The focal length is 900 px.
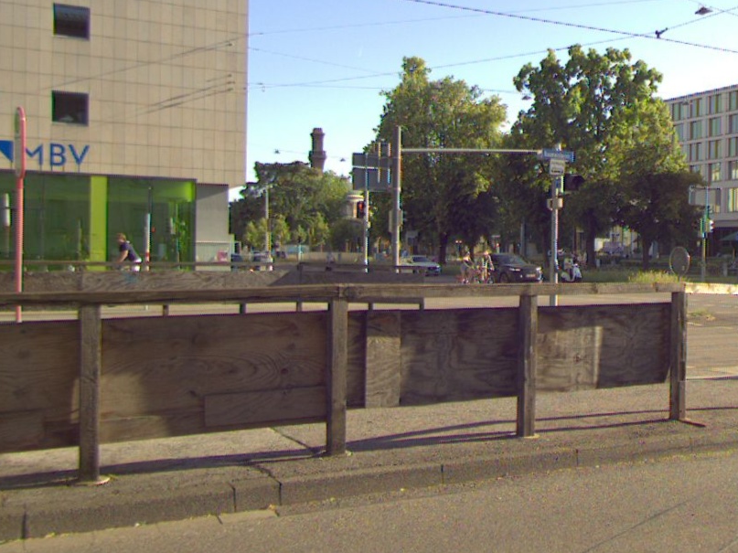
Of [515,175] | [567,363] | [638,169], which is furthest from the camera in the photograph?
[515,175]

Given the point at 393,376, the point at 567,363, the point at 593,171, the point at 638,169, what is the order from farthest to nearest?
the point at 593,171 > the point at 638,169 > the point at 567,363 > the point at 393,376

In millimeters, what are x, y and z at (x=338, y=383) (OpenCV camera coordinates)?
(-167, 655, 5892)

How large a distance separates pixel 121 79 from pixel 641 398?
34.4 m

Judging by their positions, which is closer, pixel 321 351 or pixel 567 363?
pixel 321 351

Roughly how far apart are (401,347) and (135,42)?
116 ft

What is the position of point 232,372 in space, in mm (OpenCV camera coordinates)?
(-791, 551, 5684)

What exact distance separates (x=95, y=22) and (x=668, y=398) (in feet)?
117

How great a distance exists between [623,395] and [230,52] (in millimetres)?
34799

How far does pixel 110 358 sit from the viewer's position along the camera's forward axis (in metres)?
5.46

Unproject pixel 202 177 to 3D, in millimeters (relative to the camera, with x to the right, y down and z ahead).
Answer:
(-6906, -4086, 40240)

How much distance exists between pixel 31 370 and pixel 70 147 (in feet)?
114

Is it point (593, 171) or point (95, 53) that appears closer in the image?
point (95, 53)

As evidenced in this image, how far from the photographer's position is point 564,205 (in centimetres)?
6508

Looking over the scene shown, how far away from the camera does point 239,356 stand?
5718 millimetres

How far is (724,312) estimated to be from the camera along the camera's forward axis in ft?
62.4

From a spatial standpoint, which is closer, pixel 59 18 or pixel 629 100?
pixel 59 18

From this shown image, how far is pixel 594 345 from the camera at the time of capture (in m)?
6.70

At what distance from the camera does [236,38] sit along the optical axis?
132 ft

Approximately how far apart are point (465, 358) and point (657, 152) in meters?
54.8

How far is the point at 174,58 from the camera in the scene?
129ft

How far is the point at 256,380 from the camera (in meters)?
5.76

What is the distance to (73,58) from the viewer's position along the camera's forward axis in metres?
38.0
